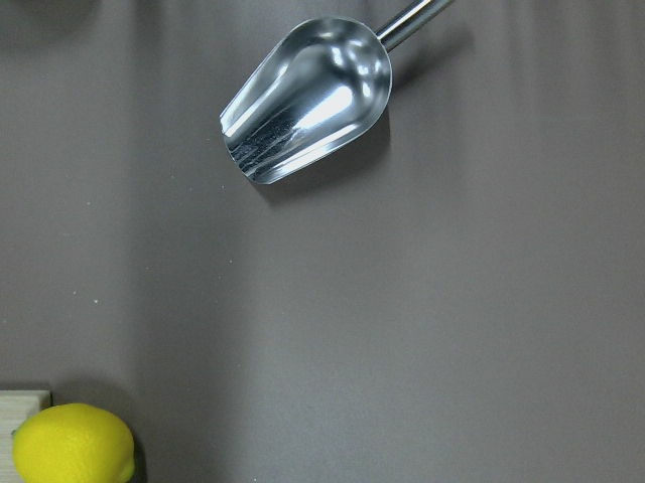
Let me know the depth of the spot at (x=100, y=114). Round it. The depth is 39 cm.
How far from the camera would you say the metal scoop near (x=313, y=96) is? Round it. Roughly 36 cm.
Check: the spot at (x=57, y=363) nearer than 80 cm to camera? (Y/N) Y
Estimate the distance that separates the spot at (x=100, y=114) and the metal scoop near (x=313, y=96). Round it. My estimate is 18 cm.
